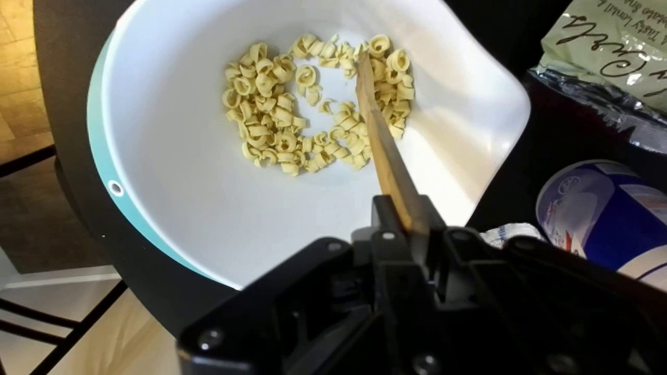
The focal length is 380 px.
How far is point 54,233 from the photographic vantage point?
1642 millimetres

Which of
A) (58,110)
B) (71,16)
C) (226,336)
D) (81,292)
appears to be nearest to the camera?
(226,336)

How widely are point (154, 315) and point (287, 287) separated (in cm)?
62.5

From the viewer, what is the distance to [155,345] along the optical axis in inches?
46.72

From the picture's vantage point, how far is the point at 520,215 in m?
0.456

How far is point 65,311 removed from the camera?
1.475 metres

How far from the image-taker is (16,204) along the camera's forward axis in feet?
5.250

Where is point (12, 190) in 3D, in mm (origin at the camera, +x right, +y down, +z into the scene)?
(-1329, 8, 1570)

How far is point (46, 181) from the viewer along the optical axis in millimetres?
1531

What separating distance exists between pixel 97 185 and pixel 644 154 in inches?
25.72

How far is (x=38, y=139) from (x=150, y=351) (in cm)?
92.9

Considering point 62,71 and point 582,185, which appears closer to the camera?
point 582,185

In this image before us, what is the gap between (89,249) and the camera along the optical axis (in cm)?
165.9

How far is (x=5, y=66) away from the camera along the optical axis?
133.0 centimetres

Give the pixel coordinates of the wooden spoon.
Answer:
(386, 148)

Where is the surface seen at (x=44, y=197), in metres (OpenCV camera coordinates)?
(-1.196, 0.036, 1.566)

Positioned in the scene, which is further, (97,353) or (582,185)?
(97,353)

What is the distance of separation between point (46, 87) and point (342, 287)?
0.530m
